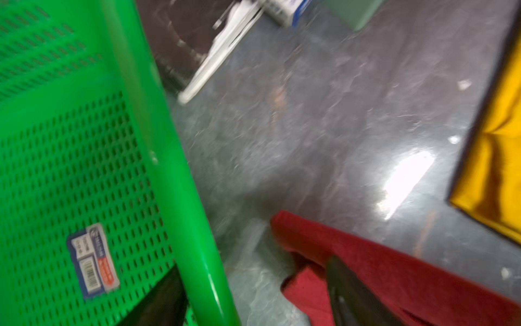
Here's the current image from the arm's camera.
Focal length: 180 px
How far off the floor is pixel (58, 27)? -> 2.2 in
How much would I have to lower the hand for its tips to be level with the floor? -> 2.8 in
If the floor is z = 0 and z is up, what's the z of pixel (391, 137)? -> 0.0 in
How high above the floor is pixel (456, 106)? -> 0.0 in
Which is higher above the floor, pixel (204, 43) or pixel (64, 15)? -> Pixel (64, 15)
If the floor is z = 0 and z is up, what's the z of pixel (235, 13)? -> 0.8 in
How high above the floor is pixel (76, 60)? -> 1.4 in
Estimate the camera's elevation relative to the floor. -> 6.6 in
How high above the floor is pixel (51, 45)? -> 1.8 in
